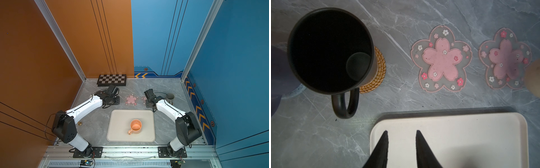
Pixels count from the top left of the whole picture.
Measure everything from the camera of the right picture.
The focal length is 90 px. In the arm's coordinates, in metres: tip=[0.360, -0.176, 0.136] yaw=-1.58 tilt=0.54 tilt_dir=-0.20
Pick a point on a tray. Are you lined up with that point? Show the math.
Tray: at (475, 130)
Where the gripper would land: (395, 109)
Gap right in the picture ~ 0.196 m
Gap up in the picture ~ -0.052 m
Picture right, in the arm's axes = (cos(yaw), sin(yaw)) = (cos(-1.58), sin(-1.58)) = (-0.009, -1.000)
Picture up, in the arm's axes = (-sin(yaw), cos(yaw)) = (1.000, -0.009)
Move = gap right * picture right + gap up * picture up = 0.196 * (-0.009, -1.000) + (-0.052) * (1.000, -0.009) = (-0.054, -0.196) m
New position = tip + move = (0.360, -0.176) + (-0.054, -0.196) = (0.306, -0.372) m
Distance to move = sqrt((-0.054)**2 + (-0.196)**2) = 0.203 m
Lined up (within 0.02 m)? 0.203 >= 0.02, so no
